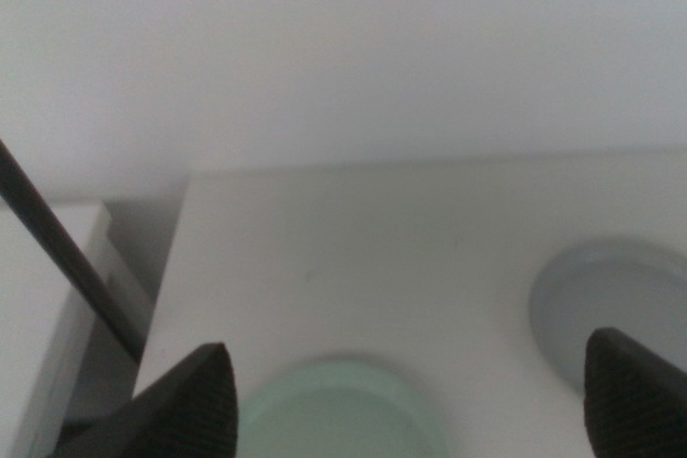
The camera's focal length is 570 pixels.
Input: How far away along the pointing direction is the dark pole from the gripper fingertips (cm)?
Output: 24.3 cm
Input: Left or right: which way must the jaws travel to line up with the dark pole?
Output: Left
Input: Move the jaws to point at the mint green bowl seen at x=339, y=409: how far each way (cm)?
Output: Left: 5.1 cm and down: 23.5 cm
